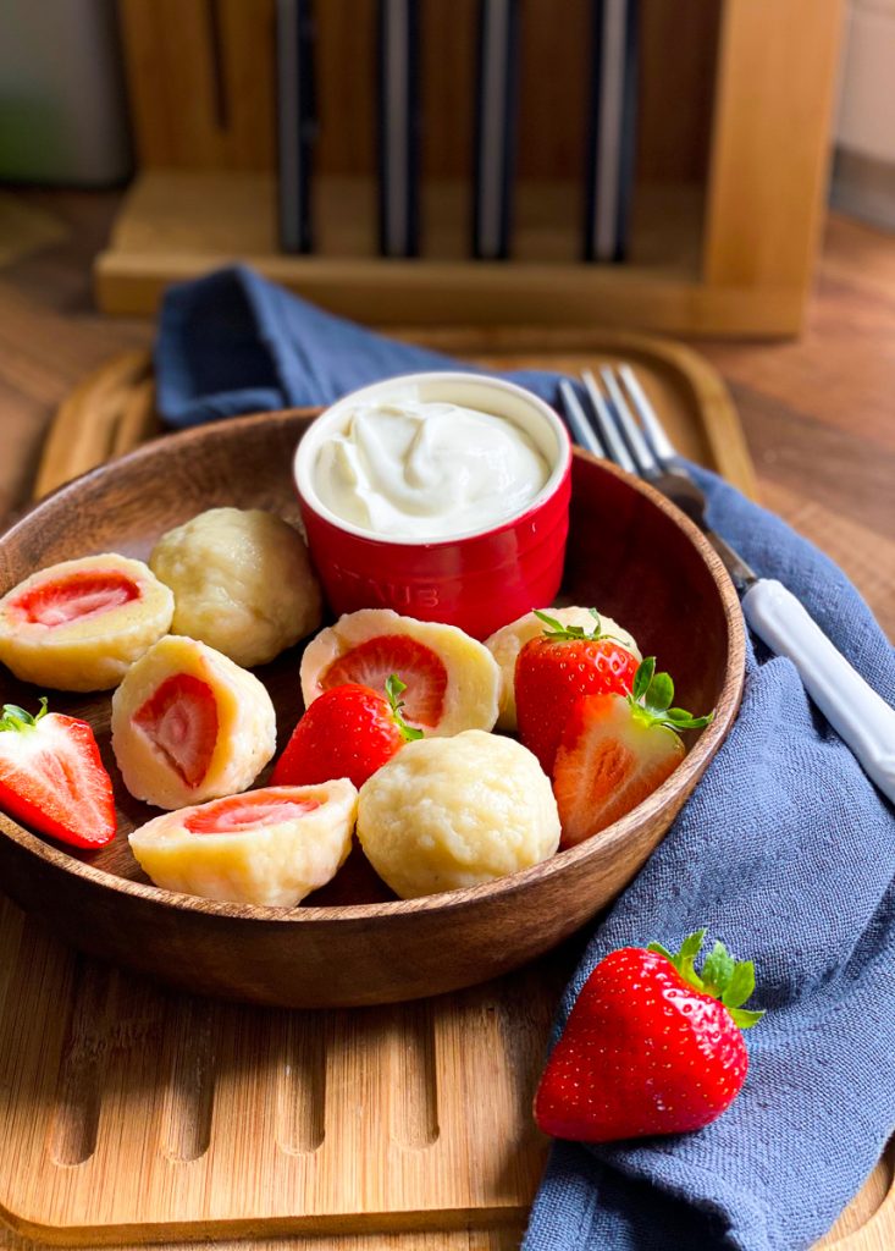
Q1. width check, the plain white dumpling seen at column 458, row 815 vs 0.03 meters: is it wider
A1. Yep.

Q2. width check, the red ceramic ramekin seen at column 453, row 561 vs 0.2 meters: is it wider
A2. Nope.

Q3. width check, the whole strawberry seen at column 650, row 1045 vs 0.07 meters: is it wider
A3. Nope.

